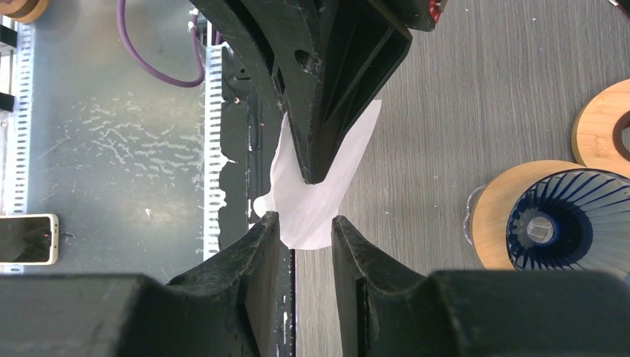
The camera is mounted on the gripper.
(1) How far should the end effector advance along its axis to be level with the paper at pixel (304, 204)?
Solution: 0.9 inches.
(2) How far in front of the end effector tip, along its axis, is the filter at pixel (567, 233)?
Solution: 2.2 inches.
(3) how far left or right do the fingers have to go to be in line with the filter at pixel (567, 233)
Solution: Right: 8.7 inches.
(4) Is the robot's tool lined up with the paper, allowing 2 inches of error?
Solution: Yes.
